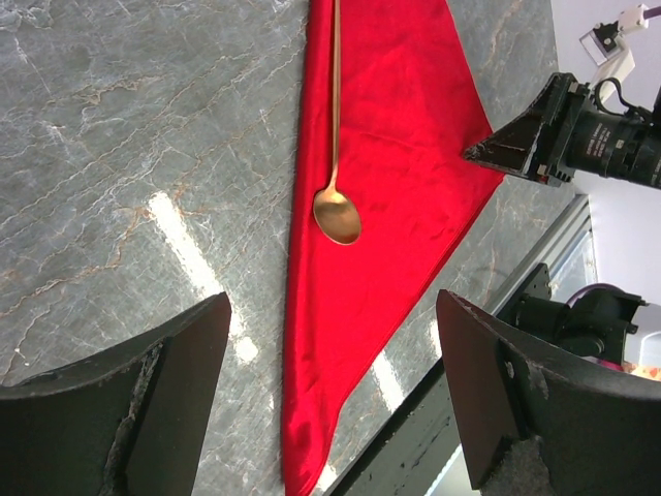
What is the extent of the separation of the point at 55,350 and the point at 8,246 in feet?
0.212

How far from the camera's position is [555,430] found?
0.069m

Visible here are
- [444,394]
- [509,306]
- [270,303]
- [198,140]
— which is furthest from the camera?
[509,306]

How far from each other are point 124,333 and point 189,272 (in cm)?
5.6

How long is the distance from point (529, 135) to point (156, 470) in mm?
430

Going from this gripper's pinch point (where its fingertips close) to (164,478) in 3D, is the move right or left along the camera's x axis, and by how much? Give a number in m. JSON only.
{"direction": "left", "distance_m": 0.038}

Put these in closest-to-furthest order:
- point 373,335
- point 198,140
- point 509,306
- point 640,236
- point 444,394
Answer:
point 198,140 → point 373,335 → point 444,394 → point 509,306 → point 640,236

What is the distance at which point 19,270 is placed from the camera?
0.721 ft

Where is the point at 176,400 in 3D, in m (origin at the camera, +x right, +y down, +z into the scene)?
(-0.039, 0.037, 0.098)

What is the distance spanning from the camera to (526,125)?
0.411 metres

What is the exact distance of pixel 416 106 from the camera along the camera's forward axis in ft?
1.359

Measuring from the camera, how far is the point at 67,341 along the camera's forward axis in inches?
9.37

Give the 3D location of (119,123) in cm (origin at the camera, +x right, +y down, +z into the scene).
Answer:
(-13.2, -7.7, 24.4)

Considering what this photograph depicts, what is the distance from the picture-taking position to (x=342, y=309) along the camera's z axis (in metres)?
0.375

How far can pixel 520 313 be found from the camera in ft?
1.894

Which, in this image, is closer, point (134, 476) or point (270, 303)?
point (134, 476)

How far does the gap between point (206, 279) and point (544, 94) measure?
0.358 metres

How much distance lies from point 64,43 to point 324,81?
18.2cm

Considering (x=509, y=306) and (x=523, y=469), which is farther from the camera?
(x=509, y=306)

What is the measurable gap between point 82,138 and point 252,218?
120 millimetres

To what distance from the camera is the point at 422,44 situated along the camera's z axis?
0.410 m

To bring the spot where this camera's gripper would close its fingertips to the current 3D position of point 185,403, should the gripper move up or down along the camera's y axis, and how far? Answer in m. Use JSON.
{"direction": "down", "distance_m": 0.021}

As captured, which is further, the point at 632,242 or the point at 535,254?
the point at 632,242

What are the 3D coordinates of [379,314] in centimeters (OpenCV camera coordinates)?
(4.3, 6.6, 40.9)

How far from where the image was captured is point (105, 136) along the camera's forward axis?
0.240 m

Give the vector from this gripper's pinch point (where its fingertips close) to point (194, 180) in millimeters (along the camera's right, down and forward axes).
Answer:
(-96, -66, 128)

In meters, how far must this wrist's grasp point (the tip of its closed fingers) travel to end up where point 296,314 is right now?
0.190
